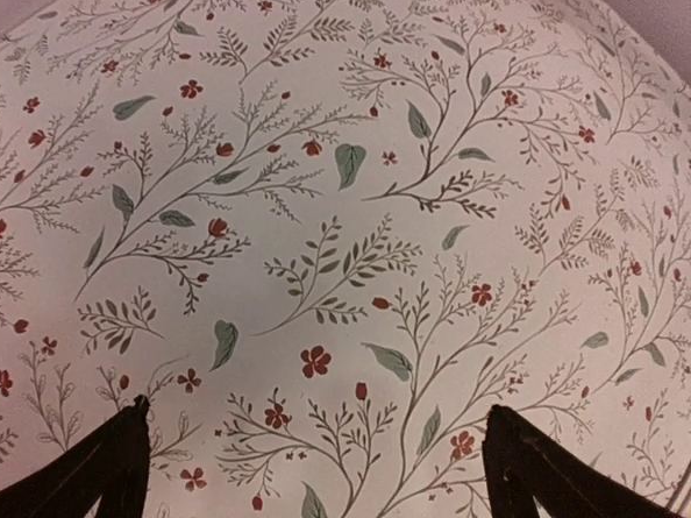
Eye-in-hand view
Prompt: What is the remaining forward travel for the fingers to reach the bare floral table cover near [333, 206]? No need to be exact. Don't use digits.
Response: sixteen centimetres

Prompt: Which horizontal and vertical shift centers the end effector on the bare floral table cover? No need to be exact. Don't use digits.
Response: right one centimetre, up zero centimetres

